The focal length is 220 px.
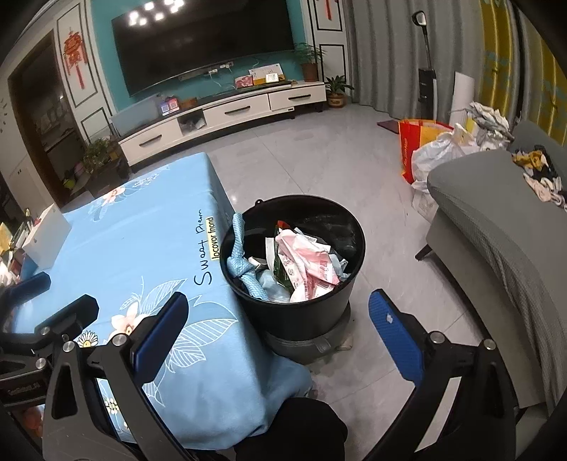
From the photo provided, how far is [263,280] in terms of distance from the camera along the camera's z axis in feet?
1.11

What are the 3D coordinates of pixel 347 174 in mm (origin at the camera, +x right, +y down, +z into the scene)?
(377, -317, 1173)

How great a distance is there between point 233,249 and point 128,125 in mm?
1981

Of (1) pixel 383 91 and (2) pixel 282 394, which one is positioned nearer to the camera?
(2) pixel 282 394

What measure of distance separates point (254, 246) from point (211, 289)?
0.14 meters

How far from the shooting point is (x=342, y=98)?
6.744 feet

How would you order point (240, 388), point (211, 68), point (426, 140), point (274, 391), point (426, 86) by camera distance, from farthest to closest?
point (211, 68) > point (426, 86) > point (426, 140) > point (274, 391) > point (240, 388)

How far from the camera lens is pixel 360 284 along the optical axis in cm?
70.8

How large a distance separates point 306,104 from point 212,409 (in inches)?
95.66

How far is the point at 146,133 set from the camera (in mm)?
1505

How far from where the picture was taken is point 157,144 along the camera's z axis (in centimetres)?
161.8

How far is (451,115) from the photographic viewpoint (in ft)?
3.29

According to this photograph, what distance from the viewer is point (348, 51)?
1.77 meters

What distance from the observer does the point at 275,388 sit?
22.8 cm

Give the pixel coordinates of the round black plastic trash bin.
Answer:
[292,262]

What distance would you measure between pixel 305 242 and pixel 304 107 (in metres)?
2.18

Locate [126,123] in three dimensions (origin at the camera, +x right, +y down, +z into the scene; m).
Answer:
(-1.397, -0.967, 1.438)

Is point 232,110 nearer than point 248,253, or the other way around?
point 248,253
